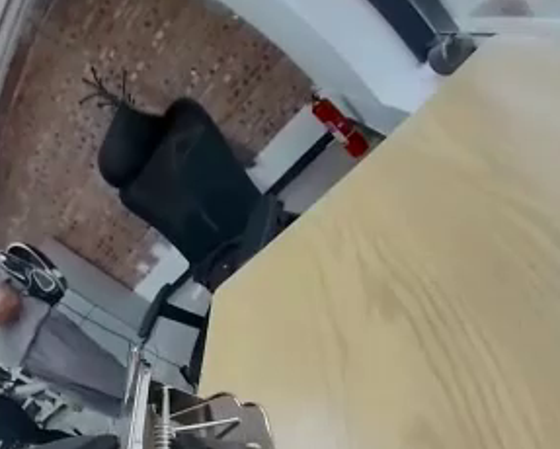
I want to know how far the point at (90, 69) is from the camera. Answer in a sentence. In this image, the depth of the point at (90, 69) is roughly 2017 mm.
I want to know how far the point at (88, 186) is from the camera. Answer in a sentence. In this image, the depth of the point at (88, 186) is roughly 2417 mm.
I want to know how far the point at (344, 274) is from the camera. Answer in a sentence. In this image, the depth of the point at (344, 274) is roughly 349 mm.
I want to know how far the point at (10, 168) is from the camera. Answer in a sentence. In this image, the depth of the point at (10, 168) is roughly 2132 mm.
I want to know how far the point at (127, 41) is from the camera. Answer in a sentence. In this image, the depth of the point at (127, 41) is roughly 2009 mm.
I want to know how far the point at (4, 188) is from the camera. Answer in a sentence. In this image, the depth of the point at (4, 188) is roughly 2184 mm.
